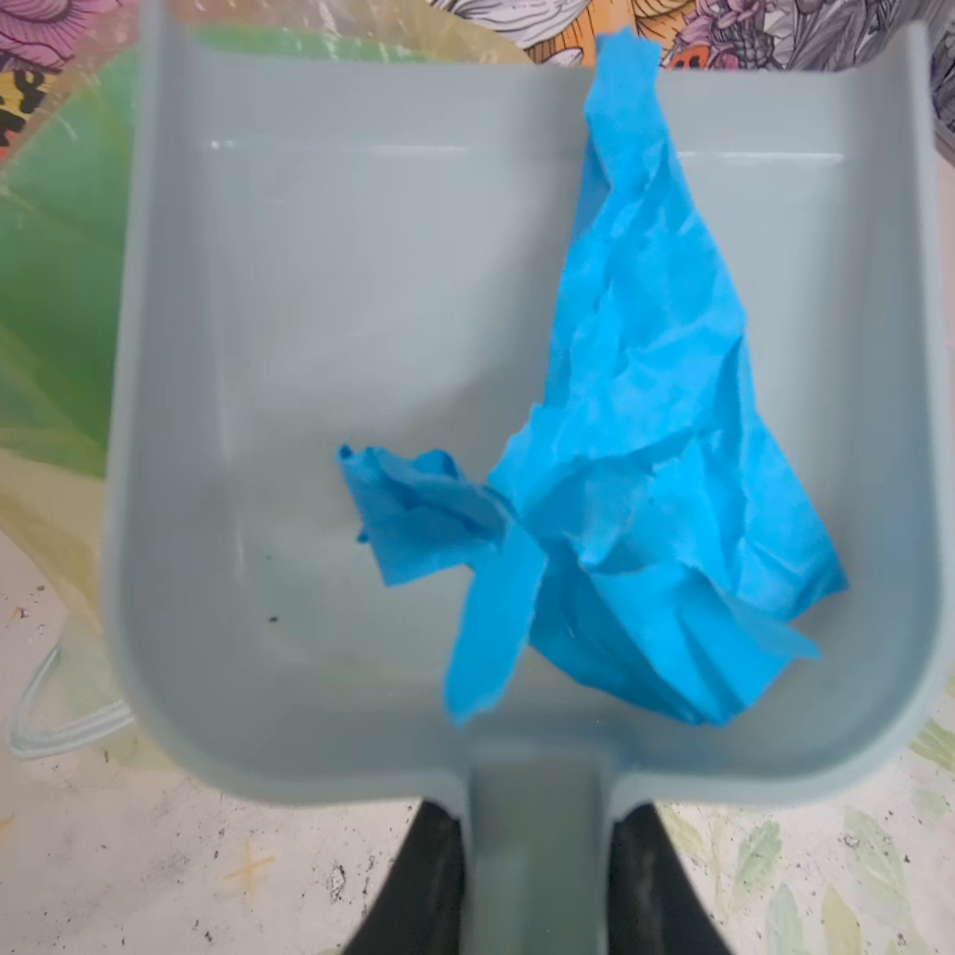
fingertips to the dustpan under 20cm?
Yes
